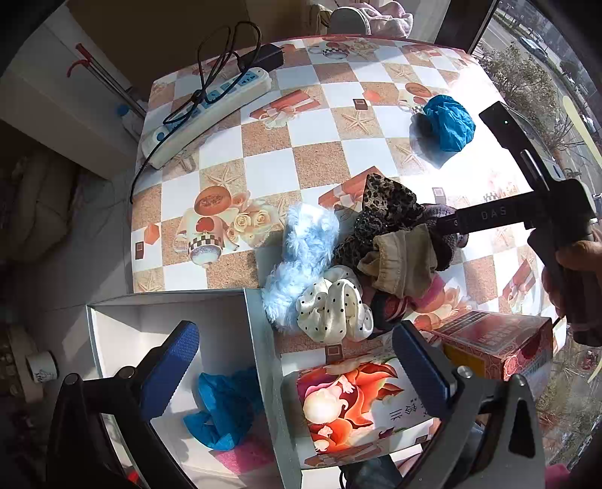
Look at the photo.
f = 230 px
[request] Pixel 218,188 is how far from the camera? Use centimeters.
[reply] It's 28.5 cm away.
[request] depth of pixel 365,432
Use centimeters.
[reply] The camera is 17.2 cm from pixel 365,432.
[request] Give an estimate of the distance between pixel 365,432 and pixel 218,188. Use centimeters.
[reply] Roughly 33.2 cm.
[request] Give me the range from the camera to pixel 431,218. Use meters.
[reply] That's 0.215 m.
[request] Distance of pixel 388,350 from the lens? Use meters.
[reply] It's about 0.217 m away.
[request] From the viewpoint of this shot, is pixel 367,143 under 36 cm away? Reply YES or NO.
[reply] YES
